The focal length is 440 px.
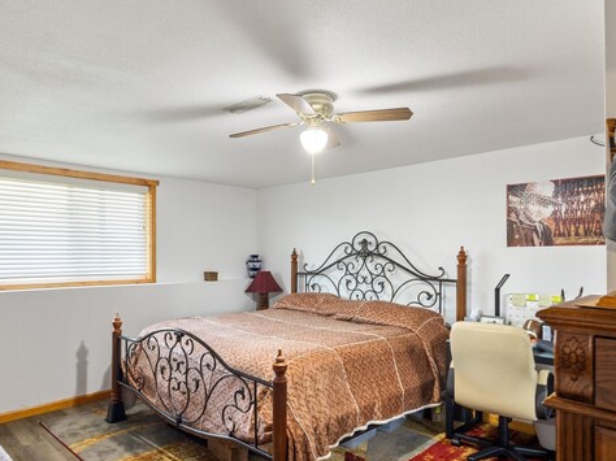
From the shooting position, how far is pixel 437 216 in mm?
4352

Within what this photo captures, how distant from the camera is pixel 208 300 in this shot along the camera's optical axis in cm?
510

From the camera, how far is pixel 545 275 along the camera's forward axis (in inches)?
146

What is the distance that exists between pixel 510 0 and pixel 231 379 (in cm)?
235

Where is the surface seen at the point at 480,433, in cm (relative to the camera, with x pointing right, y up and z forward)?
(135, -161, 351)

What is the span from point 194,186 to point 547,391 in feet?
13.4

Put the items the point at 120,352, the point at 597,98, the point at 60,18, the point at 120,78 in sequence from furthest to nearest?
the point at 120,352 > the point at 597,98 > the point at 120,78 > the point at 60,18

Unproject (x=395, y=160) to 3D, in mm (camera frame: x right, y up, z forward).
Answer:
(821, 658, 4309)

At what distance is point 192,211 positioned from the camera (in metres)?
5.23

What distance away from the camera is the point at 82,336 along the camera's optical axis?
3.98 m

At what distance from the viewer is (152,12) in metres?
1.65

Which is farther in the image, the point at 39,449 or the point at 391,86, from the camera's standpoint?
the point at 39,449

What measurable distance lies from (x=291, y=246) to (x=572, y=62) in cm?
379

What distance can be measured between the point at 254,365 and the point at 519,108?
2287 millimetres

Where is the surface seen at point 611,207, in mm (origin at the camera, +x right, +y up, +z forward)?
(757, 55, 1174)

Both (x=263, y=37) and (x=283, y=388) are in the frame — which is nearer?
(x=263, y=37)

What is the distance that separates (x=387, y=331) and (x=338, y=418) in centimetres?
115

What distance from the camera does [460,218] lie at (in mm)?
4203

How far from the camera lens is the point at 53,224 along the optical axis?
4.08 m

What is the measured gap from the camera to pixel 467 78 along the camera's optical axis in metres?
2.36

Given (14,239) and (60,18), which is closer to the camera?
(60,18)

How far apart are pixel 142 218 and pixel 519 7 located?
4.11m

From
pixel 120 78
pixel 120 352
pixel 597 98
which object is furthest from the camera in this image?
pixel 120 352
